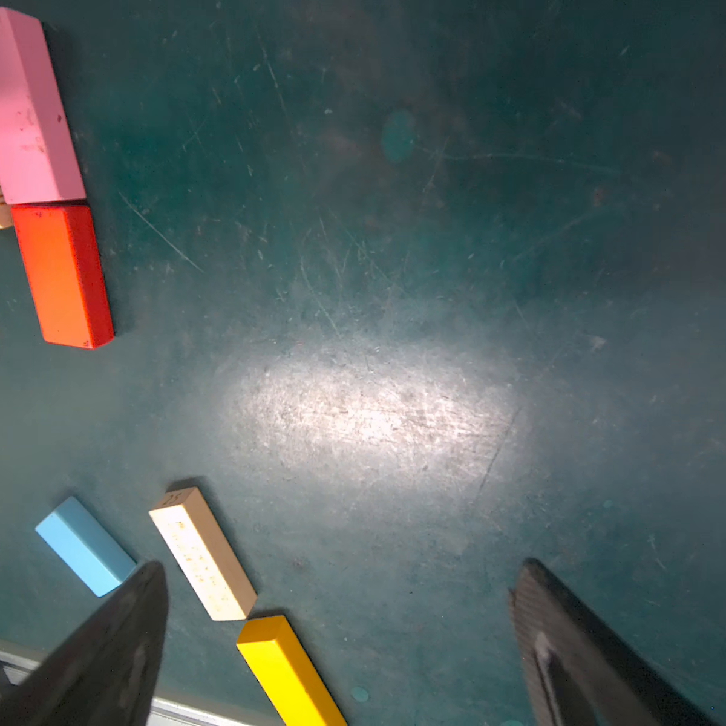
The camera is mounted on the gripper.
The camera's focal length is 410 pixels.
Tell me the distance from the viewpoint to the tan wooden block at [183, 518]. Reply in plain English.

It's about 0.214 m away.

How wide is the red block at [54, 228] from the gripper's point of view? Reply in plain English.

I'd say 0.034 m.

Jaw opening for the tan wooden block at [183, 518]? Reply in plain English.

Something like 0.028 m.

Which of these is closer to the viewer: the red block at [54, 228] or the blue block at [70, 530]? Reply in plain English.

The red block is closest.

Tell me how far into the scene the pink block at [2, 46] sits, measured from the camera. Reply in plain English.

Close to 0.149 m.

